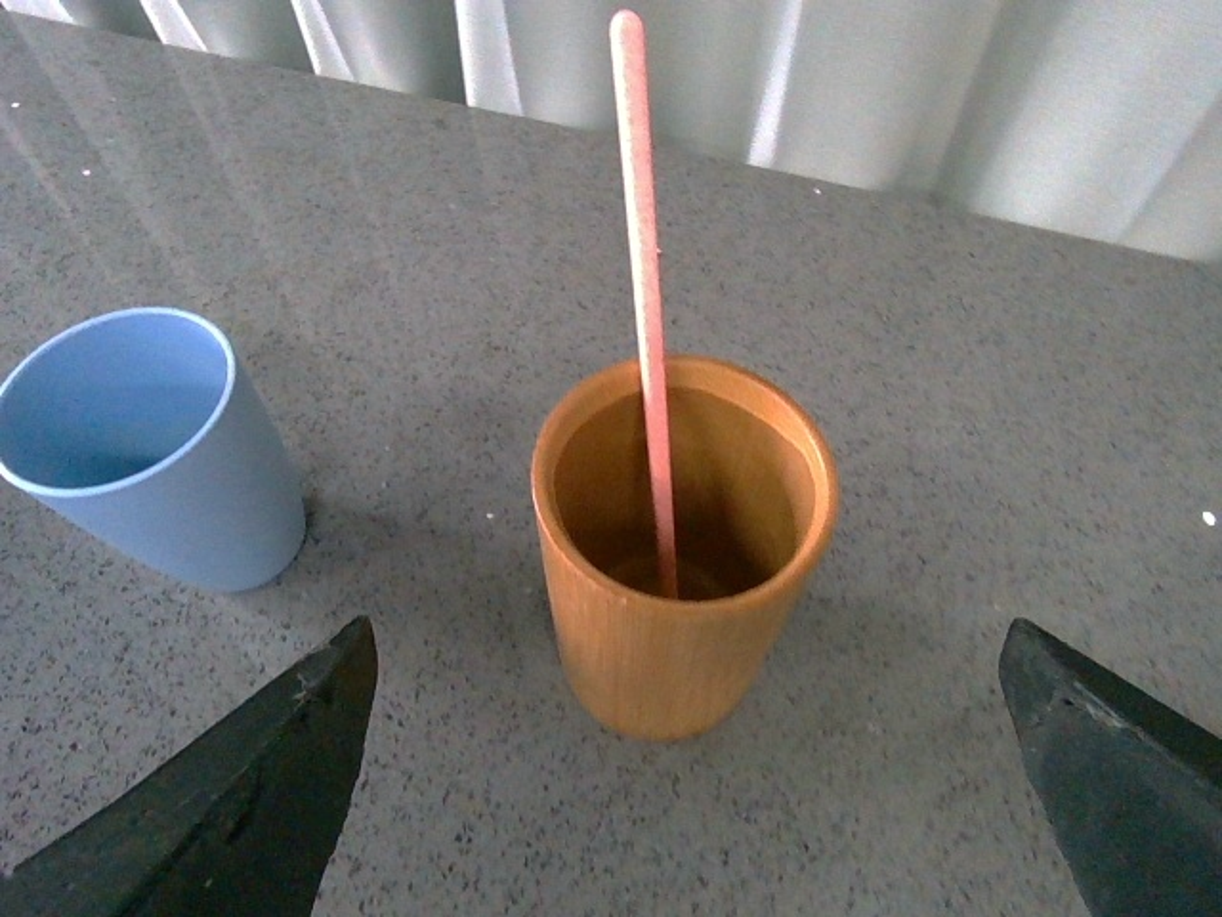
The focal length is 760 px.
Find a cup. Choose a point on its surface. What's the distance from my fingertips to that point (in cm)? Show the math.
Where the fingertips would meet: pixel (671, 639), depth ≈ 10.0 cm
Cup: pixel (138, 430), depth ≈ 29.4 cm
Ahead = object depth − fingertip depth = 29.4 − 10.0 = 19.4 cm
Right of the fingertips ≈ -19.2 cm
Down from the fingertips ≈ -3.7 cm
Straight-line distance = √(ahead² + right² + down²) = √(19.4² + (-19.2)² + (-3.7)²) = 27.5 cm
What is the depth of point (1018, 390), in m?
0.381
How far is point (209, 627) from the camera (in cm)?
31.6
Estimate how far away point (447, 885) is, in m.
0.263
